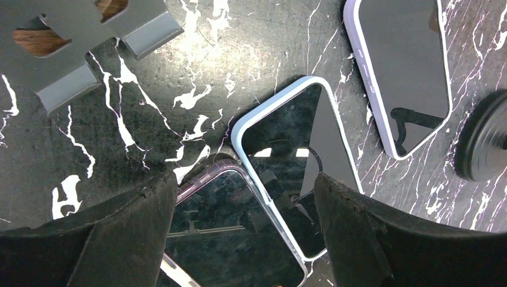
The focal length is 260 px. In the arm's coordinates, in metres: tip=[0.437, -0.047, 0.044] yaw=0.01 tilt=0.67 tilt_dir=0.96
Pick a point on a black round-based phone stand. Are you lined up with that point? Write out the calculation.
Black round-based phone stand: at (481, 149)
Going straight down, the gripper lands at: (232, 164)
Offset right in the picture ≈ 0.290 m
Offset up in the picture ≈ -0.032 m (as if seen from straight overhead; perspective puts the point's pixel above the landing spot)
Picture right, in the arm's axes = (cos(yaw), sin(yaw)) = (cos(0.01), sin(0.01)) = (1.000, 0.010)
Picture up, in the arm's axes = (-sin(yaw), cos(yaw)) = (-0.010, 1.000)
Move = offset right × picture right + offset up × picture up = 0.290 × (1.000, 0.010) + (-0.032) × (-0.010, 1.000) = (0.290, -0.029) m
New position = tip + move = (0.437, -0.047) + (0.290, -0.029) = (0.727, -0.076) m
Distance to move = √(0.290² + (-0.029)²) = 0.291 m
Lined up (within 0.02 m)? 0.291 ≥ 0.02, so no
